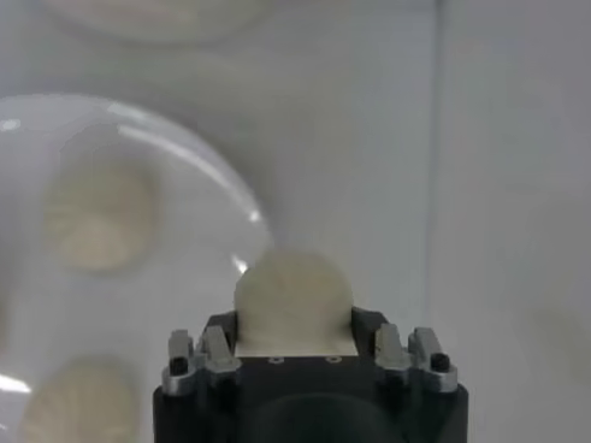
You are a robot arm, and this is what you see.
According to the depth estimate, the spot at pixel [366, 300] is 0.402 metres from the camera.
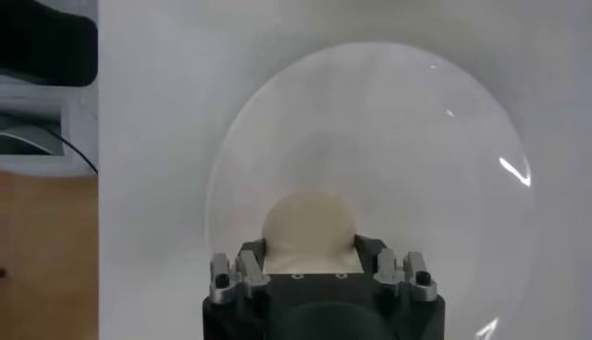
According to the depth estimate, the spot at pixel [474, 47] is 0.309 metres from the camera.
